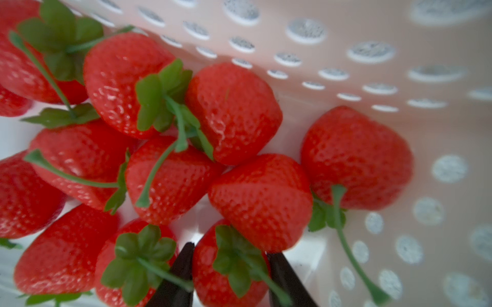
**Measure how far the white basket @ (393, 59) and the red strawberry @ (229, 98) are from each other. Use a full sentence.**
From the white basket @ (393, 59) to the red strawberry @ (229, 98) it is 4.8 cm.

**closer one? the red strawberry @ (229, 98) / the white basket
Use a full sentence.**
Of the red strawberry @ (229, 98) and the white basket, the one in front from the camera's view is the white basket.

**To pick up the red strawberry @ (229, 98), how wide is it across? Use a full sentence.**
The estimated width of the red strawberry @ (229, 98) is 3.3 cm.

